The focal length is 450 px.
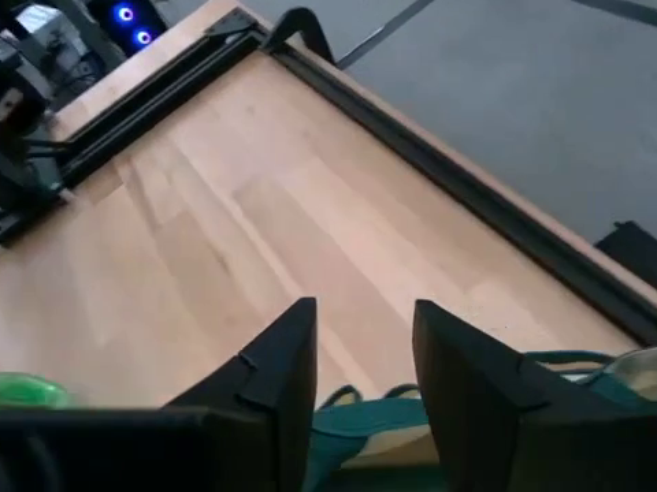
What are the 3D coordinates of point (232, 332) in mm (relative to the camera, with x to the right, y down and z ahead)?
(-84, 75, 385)

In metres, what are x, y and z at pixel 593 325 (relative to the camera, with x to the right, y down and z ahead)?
(0.178, 0.054, 0.297)

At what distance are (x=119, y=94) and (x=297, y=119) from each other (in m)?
0.318

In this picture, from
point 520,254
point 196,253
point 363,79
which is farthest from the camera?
point 363,79

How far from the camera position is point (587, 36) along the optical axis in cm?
150.9

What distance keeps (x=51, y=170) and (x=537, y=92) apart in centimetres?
144.1

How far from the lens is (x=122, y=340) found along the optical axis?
41.9 cm

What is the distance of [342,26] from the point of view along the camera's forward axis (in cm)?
200.9

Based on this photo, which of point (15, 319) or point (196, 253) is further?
point (15, 319)

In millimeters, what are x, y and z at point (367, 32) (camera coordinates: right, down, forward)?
(170, -935, 1928)

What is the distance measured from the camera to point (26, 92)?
375mm

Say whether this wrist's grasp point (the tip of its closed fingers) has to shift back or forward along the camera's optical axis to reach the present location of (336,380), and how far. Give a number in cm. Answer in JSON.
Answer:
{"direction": "forward", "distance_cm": 22.6}

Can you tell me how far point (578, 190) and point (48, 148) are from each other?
1.261 meters

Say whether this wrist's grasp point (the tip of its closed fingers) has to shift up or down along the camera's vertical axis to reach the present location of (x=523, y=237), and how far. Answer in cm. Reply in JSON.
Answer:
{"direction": "up", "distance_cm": 2.5}

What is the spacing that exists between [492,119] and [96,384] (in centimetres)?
141.2

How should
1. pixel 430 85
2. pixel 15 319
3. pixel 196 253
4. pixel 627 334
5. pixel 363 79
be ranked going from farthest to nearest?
pixel 363 79, pixel 430 85, pixel 15 319, pixel 196 253, pixel 627 334

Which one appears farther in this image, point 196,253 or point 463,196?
point 196,253

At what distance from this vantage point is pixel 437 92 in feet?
5.273

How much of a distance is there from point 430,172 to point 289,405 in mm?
346

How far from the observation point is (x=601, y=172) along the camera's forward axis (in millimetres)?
1246

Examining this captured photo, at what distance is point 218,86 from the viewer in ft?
1.893

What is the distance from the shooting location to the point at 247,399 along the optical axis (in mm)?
61

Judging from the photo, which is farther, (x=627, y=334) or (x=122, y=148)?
(x=122, y=148)

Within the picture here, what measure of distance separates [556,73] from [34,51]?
8.677 feet

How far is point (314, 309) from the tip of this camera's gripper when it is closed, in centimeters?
1.6

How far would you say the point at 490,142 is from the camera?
1420 mm

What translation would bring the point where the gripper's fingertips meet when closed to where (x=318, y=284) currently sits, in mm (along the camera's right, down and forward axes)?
(-19, 15, 271)
